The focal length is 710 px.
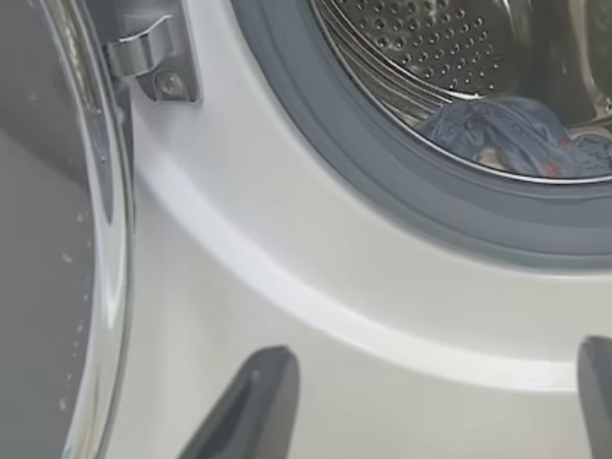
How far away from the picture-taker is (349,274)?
0.402m

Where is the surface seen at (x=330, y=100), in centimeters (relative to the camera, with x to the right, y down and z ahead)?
(1.2, -6.1, 34.5)

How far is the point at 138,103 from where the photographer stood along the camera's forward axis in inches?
14.25

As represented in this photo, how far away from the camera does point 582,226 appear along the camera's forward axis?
0.362m

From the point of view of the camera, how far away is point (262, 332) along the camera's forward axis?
414mm

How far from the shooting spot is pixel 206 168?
14.92 inches

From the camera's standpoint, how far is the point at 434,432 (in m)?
0.445

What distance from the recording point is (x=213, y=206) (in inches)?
15.29

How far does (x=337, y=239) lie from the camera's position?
39.1 centimetres

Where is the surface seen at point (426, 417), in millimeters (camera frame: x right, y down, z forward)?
(73, 116, 437)

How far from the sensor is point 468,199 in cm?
36.9
